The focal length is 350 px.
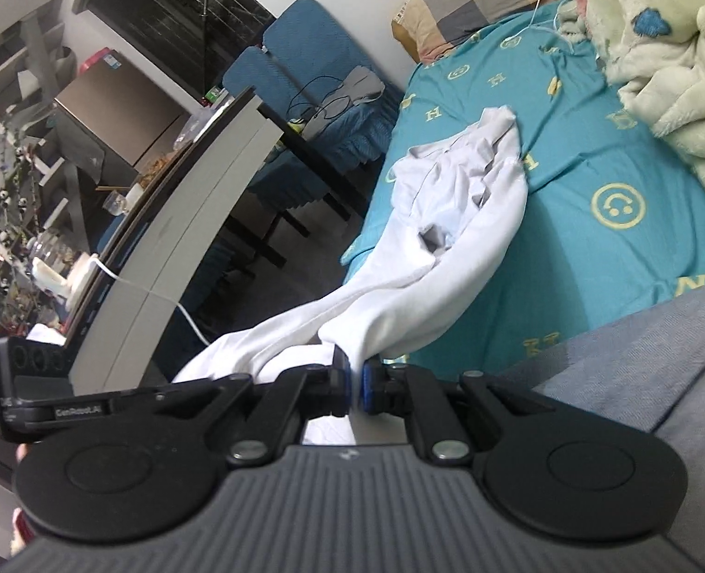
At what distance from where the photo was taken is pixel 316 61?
135.0cm

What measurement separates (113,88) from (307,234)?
5.204 feet

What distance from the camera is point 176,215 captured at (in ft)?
2.389

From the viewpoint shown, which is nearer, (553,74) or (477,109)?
(553,74)

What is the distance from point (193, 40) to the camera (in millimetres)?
1476

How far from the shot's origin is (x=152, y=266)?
0.668m

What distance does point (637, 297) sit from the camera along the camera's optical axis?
0.260 meters

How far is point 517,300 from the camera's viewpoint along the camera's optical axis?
14.19 inches

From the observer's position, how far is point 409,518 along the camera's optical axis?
43mm

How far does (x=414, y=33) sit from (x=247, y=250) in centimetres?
141.4

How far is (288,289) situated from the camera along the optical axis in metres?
1.686

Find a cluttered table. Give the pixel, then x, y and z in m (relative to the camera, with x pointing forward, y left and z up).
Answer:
(196, 203), at (0.783, 0.389, 0.202)

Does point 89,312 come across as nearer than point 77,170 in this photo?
Yes

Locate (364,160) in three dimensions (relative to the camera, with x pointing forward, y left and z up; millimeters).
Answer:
(1357, -51, 516)

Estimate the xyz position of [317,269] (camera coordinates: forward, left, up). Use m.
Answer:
(1.578, 0.158, 0.076)

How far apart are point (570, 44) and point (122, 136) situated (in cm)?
214.9

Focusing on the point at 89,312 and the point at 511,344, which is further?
the point at 89,312

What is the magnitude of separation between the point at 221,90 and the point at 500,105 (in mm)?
1694
